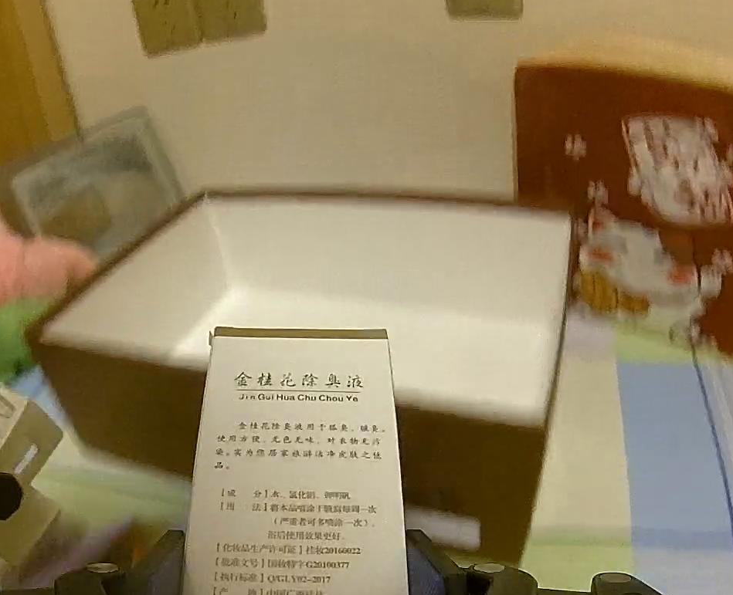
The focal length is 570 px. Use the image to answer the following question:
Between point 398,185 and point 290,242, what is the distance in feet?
0.770

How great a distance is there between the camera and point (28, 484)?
0.199 metres

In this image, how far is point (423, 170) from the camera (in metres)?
0.709

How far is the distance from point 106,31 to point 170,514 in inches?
25.24

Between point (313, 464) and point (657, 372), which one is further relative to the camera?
point (657, 372)

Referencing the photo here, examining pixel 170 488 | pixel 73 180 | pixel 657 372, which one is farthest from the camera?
pixel 73 180

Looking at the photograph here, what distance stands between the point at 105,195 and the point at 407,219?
415 millimetres

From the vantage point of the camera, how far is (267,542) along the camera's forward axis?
117mm

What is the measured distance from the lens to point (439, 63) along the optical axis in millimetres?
636

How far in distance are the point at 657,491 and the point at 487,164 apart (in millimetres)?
456

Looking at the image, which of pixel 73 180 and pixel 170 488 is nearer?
pixel 170 488

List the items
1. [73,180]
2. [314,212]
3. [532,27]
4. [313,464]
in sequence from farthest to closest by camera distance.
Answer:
[73,180], [532,27], [314,212], [313,464]

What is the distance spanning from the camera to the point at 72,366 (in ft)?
1.123

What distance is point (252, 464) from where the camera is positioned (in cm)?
13.0

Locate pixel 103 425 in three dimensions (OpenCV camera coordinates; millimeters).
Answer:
(-186, 87, 372)

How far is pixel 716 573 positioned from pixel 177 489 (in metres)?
0.362

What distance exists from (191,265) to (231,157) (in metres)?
0.262

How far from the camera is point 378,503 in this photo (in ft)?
0.408

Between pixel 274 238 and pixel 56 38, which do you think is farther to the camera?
pixel 56 38

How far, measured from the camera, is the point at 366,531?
4.71 inches

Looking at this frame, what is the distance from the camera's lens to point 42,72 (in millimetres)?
658

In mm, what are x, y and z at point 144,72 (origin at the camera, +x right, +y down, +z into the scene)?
(-283, -313, 696)

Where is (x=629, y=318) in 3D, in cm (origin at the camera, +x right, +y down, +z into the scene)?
(23.2, 1.0, 47.4)
